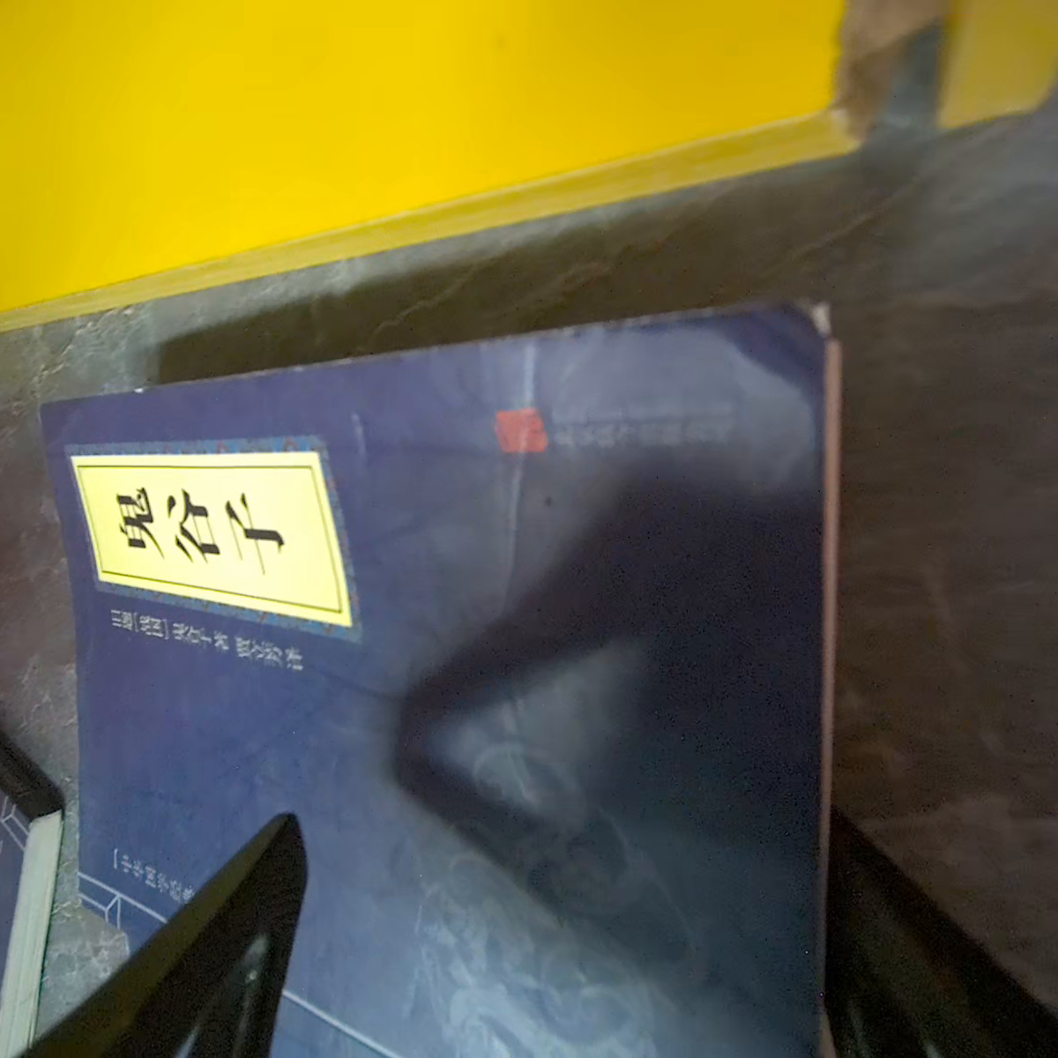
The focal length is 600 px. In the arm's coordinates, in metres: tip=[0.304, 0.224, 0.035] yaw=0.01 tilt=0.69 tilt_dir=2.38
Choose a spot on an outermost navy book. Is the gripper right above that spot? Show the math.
Outermost navy book: at (458, 585)
Where the gripper would land: (538, 853)
Error right in the picture ≈ -0.012 m
Error up in the picture ≈ 0.040 m
Picture right, in the arm's axes = (cos(yaw), sin(yaw)) = (cos(0.01), sin(0.01)) = (1.000, 0.010)
Picture up, in the arm's axes = (-sin(yaw), cos(yaw)) = (-0.010, 1.000)
Move = error right * picture right + error up * picture up = -0.012 * (1.000, 0.010) + 0.040 * (-0.010, 1.000) = (-0.012, 0.040) m
New position = tip + move = (0.304, 0.224) + (-0.012, 0.040) = (0.292, 0.264) m
Length of the move = sqrt((-0.012)^2 + 0.040^2) = 0.042 m
Lined up (within 0.02 m)? 0.042 >= 0.02, so no
